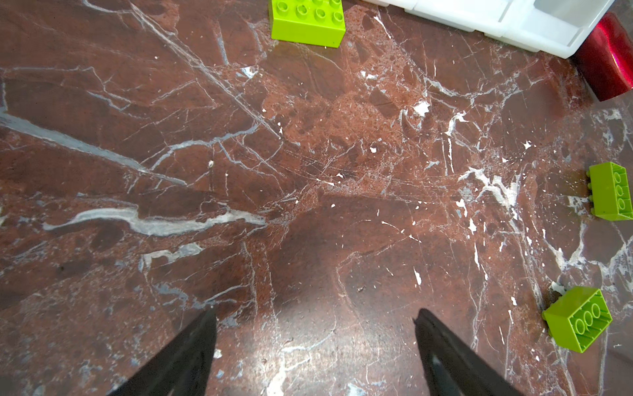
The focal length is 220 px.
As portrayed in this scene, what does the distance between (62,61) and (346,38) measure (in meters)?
0.219

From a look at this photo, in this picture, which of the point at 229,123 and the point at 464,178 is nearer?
the point at 229,123

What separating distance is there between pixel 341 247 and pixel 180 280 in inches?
4.56

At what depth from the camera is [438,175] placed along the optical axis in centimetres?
22.3

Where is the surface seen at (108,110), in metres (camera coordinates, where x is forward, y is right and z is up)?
(0.149, -0.140, 0.055)

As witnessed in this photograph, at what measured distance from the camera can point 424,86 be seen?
238 mm

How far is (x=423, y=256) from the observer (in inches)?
7.93

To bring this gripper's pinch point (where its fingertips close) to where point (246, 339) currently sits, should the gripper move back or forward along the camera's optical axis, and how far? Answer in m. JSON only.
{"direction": "forward", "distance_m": 0.056}

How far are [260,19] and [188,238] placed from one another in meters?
0.181

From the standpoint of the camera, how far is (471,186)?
233 mm

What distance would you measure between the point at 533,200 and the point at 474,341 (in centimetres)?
17.1

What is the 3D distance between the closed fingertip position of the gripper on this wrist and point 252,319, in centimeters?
7.8

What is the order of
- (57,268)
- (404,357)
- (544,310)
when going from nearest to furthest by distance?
(57,268) → (404,357) → (544,310)

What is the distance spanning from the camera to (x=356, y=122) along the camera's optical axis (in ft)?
0.673

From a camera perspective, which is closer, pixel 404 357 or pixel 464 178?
pixel 404 357

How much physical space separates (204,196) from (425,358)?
15.3 centimetres

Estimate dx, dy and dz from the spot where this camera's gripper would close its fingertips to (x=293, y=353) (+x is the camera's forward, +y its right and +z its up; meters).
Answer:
(0.063, -0.015, -0.052)

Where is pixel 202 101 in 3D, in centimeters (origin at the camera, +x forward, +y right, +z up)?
(16.8, -8.6, 6.8)

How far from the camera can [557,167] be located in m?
0.283

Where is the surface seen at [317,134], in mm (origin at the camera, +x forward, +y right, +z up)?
(192, 2, 51)

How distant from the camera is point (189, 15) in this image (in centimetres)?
17.6

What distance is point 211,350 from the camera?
9.1 cm

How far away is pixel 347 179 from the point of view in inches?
7.59

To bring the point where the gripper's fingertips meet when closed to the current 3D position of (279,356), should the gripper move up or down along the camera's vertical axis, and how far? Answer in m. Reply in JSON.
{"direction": "down", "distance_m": 0.053}

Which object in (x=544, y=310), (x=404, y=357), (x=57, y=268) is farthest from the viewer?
(x=544, y=310)

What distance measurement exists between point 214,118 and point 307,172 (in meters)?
0.080
